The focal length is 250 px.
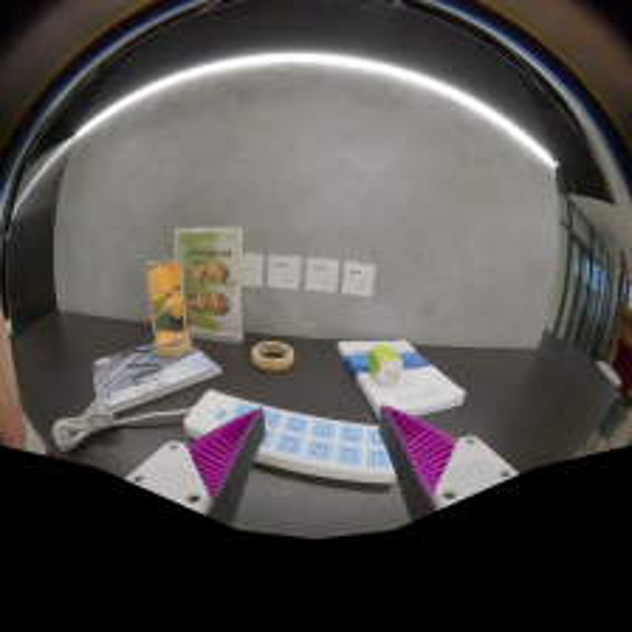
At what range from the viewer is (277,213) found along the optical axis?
631mm

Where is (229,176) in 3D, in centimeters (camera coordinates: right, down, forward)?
(-24.6, -39.5, 59.1)

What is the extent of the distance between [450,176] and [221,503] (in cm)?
85.5

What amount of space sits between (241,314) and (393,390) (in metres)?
0.440

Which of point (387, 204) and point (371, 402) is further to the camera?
point (387, 204)

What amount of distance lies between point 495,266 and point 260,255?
0.779 metres

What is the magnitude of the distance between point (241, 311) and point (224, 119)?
602mm

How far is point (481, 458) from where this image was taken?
69mm

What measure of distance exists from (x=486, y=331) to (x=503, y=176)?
0.595m

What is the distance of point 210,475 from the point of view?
3.02 inches

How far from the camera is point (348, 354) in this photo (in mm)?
625

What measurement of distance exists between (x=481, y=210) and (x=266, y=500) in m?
0.926

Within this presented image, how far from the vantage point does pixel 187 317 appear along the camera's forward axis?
67.3cm

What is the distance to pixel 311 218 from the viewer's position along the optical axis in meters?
0.638

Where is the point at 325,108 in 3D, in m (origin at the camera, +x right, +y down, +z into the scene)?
(0.028, -0.603, 0.526)

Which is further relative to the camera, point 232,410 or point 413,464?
point 232,410

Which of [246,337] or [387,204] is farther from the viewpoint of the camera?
[246,337]

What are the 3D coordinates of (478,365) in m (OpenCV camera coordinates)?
(0.505, 0.156, 0.638)

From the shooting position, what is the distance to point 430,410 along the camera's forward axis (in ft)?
1.441

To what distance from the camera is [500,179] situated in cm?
57.9

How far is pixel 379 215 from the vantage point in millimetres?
637

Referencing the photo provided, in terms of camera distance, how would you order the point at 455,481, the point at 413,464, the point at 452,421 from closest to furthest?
the point at 455,481, the point at 413,464, the point at 452,421

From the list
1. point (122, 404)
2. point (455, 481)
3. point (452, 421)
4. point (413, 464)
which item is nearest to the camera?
point (455, 481)
